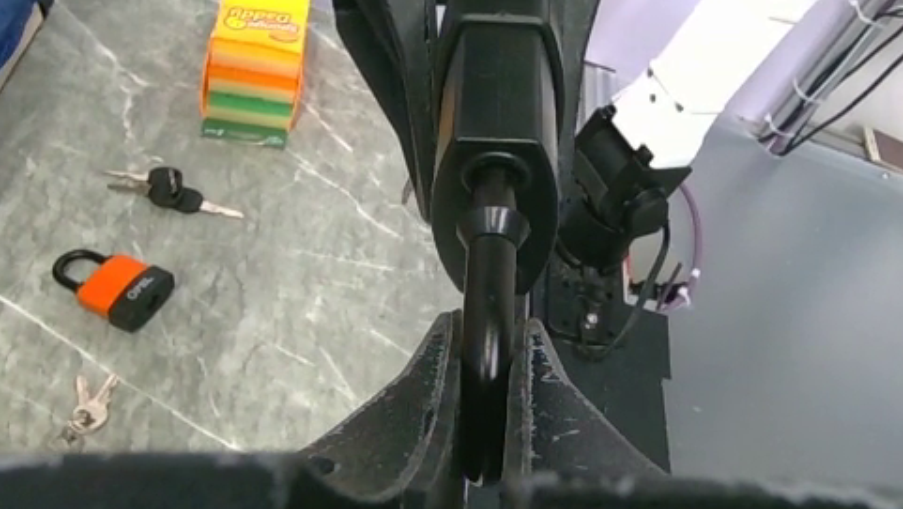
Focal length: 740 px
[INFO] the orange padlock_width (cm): 4.2
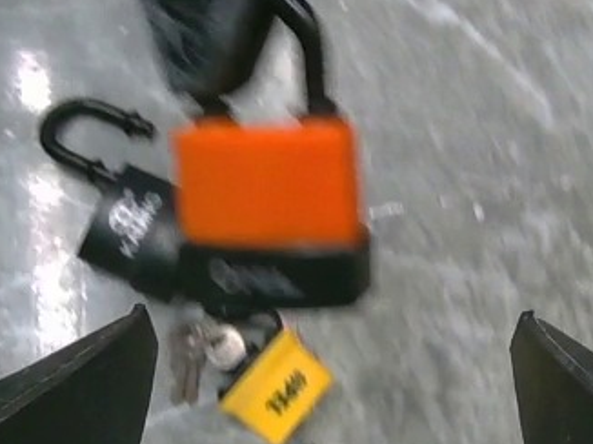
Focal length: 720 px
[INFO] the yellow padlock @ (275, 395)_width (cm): 4.3
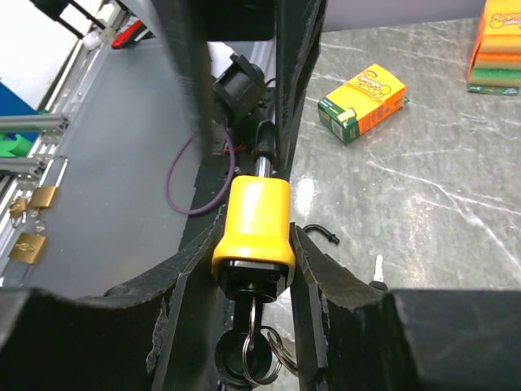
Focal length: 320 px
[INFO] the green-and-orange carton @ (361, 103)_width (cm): 8.1
